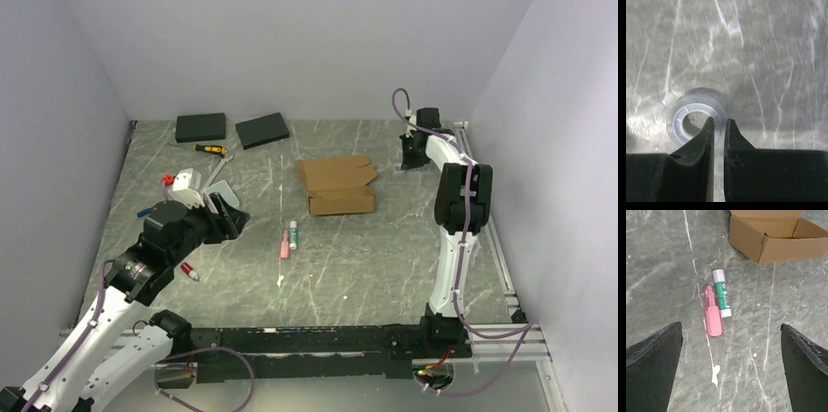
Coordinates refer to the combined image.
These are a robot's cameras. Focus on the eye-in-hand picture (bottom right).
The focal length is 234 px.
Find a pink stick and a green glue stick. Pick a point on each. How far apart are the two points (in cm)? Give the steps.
Pink stick: pixel (711, 311), depth ≈ 38.2 cm
Green glue stick: pixel (722, 293), depth ≈ 39.3 cm
Offset across the image ≈ 3.5 cm
Depth offset = 39.3 - 38.2 = 1.1 cm
Total distance = √(offset across the image² + depth offset²) = √(3.5² + 1.1²) = 3.7 cm
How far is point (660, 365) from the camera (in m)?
0.108
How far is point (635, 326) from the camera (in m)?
0.329
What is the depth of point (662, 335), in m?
0.117
